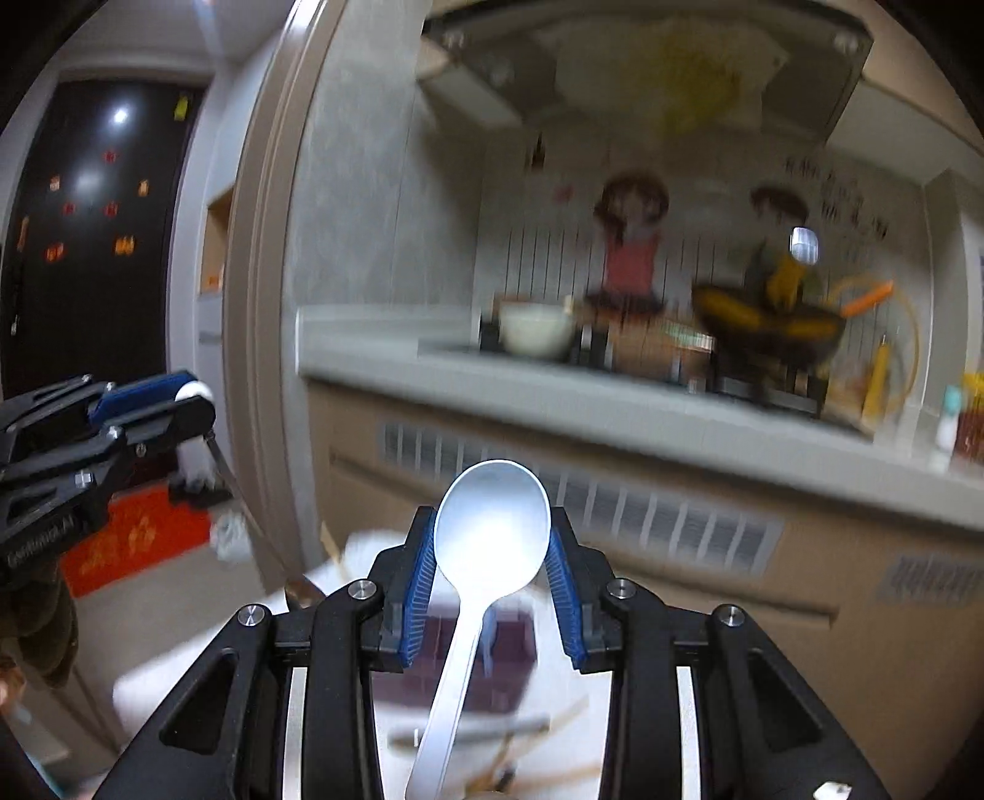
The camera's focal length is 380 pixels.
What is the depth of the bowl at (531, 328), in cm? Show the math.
Actual size ≈ 10.7 cm
Edges: (499, 328), (574, 333)
Apparent size = √((574 - 499)² + (333 - 328)²) = 75 px
Depth = focal length · actual size / apparent size = 380 · 10.7 / 75 = 54.2 cm
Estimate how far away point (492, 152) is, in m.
0.958
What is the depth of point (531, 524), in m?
0.111
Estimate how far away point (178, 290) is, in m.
1.286
